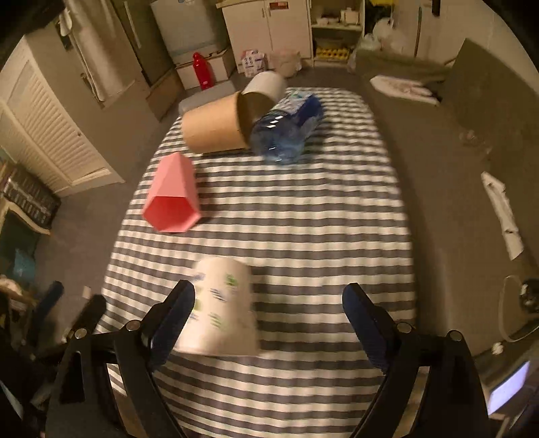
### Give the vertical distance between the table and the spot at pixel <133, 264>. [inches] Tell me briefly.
Its height is 0.0 inches.

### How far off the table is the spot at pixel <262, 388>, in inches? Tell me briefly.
It's 0.0 inches up.

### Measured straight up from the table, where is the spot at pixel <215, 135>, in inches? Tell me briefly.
Its height is 1.9 inches.

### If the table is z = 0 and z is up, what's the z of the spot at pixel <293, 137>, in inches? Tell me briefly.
It's 1.7 inches up.

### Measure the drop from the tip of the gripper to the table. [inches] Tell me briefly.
The tips are 2.8 inches up.

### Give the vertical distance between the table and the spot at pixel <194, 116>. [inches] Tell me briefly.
Its height is 2.8 inches.

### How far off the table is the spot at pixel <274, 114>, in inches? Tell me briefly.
Its height is 2.5 inches.

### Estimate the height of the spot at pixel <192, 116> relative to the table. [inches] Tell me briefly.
Its height is 2.8 inches.

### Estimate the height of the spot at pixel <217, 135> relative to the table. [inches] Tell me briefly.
Its height is 1.9 inches.

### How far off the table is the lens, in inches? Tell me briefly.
The camera is at 8.0 inches.

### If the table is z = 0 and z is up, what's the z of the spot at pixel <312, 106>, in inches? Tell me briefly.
It's 2.1 inches up.

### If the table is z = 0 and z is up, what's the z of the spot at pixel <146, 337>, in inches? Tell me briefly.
It's 5.3 inches up.

